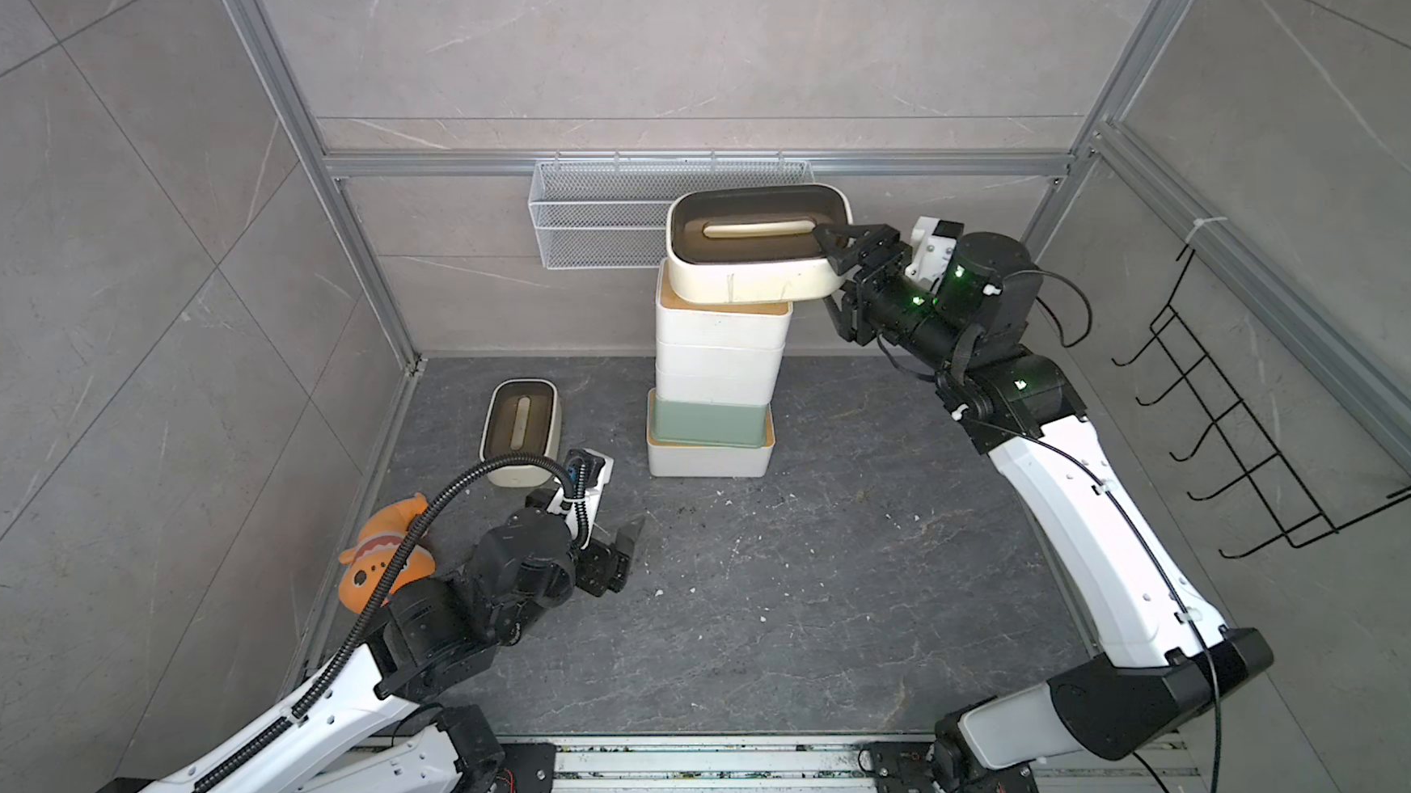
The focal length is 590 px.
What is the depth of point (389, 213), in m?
1.025
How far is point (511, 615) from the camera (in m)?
0.490
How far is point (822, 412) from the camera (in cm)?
113.8
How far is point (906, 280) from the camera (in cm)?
57.2
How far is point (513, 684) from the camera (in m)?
0.825
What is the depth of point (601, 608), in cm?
89.5
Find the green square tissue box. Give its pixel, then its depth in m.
(741, 424), 0.927 m
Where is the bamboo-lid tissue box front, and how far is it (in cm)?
(745, 374), 84.0 cm
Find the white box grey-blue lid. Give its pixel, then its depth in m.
(683, 373), 0.848 m
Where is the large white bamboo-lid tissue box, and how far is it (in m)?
(665, 457), 0.996 m
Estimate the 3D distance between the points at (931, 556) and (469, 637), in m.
0.763
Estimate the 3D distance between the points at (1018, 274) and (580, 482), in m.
0.399
